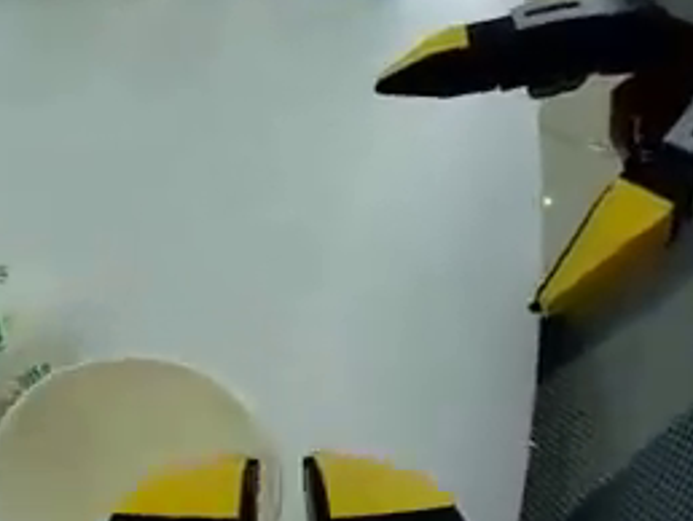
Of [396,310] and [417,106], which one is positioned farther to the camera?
[417,106]

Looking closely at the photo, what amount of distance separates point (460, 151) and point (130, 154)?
234 millimetres

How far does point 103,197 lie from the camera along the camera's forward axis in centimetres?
32.1

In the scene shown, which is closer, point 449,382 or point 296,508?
point 296,508

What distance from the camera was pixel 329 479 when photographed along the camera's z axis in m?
0.100

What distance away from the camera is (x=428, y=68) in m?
0.242

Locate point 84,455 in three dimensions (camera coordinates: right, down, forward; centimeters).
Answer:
(-6.5, 5.2, 13.0)

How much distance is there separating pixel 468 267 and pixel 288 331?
0.114 m

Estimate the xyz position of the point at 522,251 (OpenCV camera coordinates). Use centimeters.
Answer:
(10.9, -0.4, 34.1)

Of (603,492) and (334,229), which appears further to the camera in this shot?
(334,229)

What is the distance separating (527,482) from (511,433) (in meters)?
0.026

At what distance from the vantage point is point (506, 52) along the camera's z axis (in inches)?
9.13

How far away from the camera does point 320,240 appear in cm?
32.5

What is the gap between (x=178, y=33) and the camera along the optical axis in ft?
1.599

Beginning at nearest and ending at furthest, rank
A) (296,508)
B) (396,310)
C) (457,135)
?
(296,508) → (396,310) → (457,135)

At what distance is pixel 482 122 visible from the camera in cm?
44.3

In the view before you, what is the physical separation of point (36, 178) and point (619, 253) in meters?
0.328

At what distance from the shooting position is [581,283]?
164 millimetres

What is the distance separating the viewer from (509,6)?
0.664m

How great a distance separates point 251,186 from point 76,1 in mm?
377

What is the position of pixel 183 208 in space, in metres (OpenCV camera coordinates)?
(-0.096, -0.030, 0.326)

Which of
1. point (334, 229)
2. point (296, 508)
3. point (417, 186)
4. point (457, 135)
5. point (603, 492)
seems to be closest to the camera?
point (296, 508)

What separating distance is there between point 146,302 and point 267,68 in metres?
0.261
